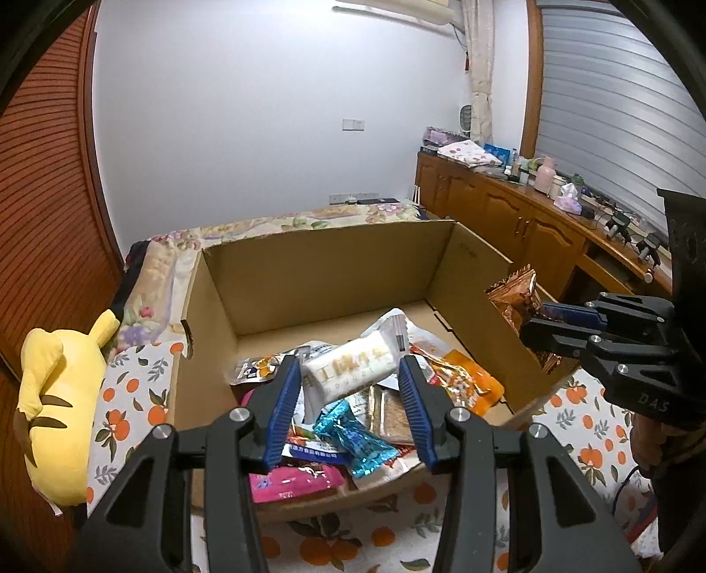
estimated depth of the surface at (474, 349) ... 12 inches
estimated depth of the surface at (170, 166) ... 56 inches
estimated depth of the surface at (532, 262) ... 49 inches
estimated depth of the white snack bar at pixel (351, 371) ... 4 inches
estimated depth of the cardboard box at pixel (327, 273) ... 12 inches
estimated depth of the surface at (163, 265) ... 31 inches
